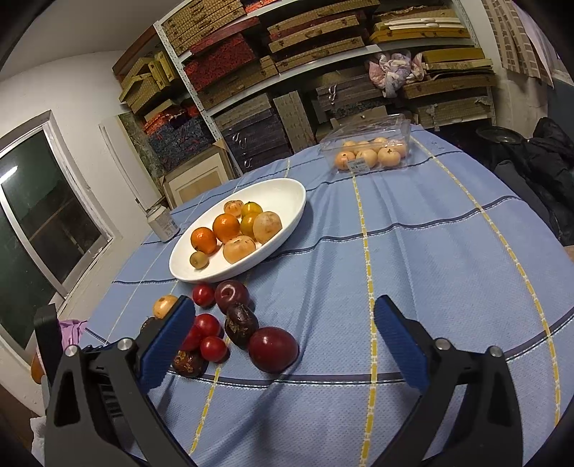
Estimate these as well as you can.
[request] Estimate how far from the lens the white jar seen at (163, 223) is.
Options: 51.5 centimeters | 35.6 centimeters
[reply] 51.5 centimeters
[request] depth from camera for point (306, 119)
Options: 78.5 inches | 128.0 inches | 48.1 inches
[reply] 48.1 inches
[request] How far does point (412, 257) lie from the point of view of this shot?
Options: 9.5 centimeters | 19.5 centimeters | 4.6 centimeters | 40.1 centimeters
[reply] 19.5 centimeters
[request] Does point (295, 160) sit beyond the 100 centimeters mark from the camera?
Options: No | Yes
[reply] No
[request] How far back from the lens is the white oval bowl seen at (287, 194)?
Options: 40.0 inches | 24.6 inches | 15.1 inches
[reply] 15.1 inches
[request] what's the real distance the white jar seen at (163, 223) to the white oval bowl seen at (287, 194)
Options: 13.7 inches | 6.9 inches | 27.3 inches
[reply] 13.7 inches
